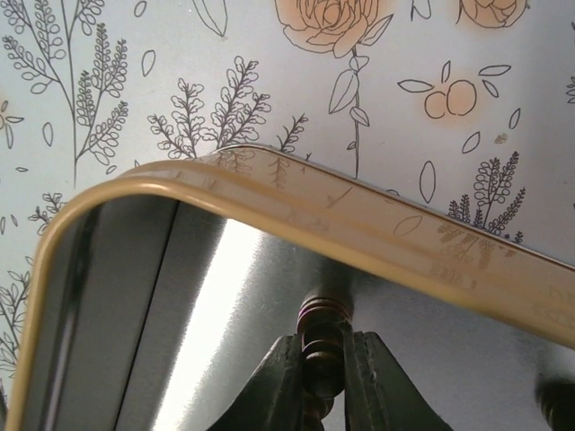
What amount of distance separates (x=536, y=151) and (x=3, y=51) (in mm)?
147

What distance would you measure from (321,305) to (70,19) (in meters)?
0.10

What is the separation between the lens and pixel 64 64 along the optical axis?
111mm

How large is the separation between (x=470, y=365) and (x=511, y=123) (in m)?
0.07

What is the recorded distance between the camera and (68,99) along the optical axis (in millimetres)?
114

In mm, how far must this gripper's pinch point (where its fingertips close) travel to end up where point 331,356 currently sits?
11

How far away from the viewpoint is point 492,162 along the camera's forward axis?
9.8 cm

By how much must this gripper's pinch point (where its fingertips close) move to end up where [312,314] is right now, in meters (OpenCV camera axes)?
(-0.004, -0.008, 0.008)

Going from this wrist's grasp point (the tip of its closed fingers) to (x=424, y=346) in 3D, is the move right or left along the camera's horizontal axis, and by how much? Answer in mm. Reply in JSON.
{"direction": "right", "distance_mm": 30}

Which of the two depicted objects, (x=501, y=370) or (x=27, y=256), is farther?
(x=27, y=256)

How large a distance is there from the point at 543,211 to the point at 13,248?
0.522 ft

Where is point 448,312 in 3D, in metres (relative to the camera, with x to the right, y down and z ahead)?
(0.046, 0.028, 0.106)

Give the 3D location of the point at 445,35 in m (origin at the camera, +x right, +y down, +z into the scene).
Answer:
(0.039, -0.045, 0.093)

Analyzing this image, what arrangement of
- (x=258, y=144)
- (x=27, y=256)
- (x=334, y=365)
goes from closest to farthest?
(x=334, y=365)
(x=258, y=144)
(x=27, y=256)

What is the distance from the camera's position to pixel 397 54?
9.6 cm

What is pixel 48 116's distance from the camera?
0.380ft

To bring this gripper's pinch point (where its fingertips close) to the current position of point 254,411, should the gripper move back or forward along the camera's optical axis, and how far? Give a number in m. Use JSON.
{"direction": "back", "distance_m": 0.035}

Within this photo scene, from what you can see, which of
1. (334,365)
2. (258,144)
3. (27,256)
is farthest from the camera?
(27,256)

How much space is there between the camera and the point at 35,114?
11.6 cm

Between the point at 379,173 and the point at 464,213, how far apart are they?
0.03 meters

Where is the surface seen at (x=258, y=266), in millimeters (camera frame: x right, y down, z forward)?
(-8, 14, 109)

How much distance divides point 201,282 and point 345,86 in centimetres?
6.7

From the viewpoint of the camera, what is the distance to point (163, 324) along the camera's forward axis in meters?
0.12

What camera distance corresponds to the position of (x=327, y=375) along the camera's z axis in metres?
0.08

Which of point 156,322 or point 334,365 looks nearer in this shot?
point 334,365

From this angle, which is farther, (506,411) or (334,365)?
(506,411)

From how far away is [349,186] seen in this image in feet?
0.32
